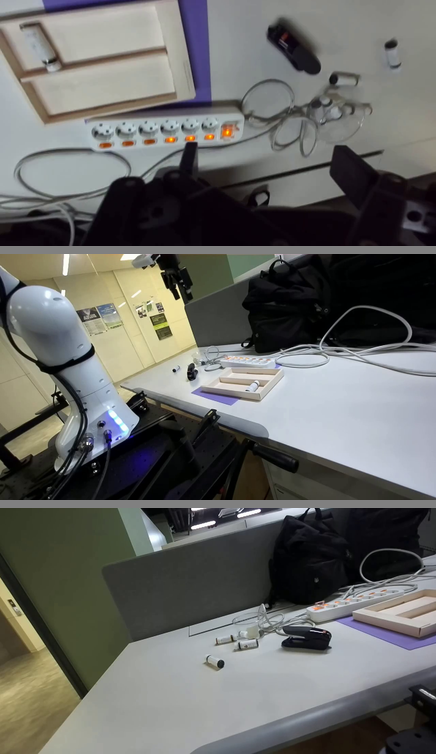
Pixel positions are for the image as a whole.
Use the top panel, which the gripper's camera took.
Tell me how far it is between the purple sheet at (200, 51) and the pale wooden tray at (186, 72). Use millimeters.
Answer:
48mm
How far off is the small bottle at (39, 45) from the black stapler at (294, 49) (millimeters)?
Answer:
434mm
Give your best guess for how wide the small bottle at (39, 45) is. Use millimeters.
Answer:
29mm
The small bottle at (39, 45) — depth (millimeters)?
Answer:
394mm
